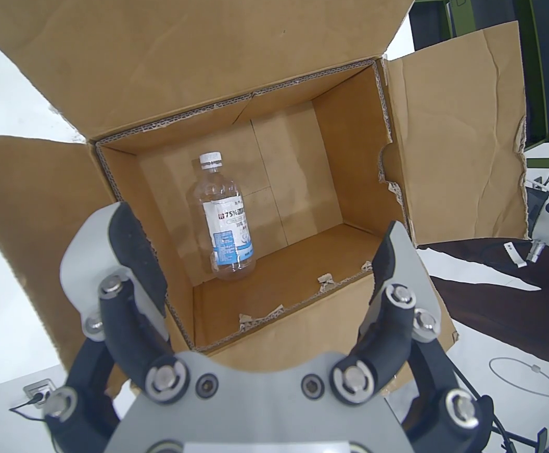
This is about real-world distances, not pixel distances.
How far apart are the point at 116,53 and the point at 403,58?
0.276 metres

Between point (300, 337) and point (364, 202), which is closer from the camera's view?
point (300, 337)

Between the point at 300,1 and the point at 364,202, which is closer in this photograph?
the point at 300,1

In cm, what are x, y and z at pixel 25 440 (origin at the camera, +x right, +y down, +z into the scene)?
(-102.5, 89.5, 89.3)

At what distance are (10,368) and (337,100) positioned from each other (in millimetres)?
646

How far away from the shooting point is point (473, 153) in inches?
10.63

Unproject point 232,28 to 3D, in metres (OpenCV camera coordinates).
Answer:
(-0.029, -0.138, 0.160)

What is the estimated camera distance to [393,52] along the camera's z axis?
43.7 centimetres

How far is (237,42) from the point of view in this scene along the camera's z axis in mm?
172

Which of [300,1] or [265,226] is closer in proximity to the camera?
[300,1]

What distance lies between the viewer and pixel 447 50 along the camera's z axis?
23.7 centimetres

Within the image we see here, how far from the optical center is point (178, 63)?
0.167 meters

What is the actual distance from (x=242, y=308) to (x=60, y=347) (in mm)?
205

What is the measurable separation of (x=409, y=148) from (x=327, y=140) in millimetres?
147

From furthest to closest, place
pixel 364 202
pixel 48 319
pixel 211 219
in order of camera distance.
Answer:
pixel 364 202 > pixel 211 219 > pixel 48 319

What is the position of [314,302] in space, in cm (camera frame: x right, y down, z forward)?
(4.6, 8.7, 29.2)

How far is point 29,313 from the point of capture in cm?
34.1

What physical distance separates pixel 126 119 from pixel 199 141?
0.577 ft

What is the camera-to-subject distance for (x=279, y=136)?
0.401 m

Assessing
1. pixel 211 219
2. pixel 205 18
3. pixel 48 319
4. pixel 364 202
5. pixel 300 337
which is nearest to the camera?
pixel 48 319

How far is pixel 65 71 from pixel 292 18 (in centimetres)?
16.1

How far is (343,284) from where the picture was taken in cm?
30.6

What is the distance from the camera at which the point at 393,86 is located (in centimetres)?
26.9
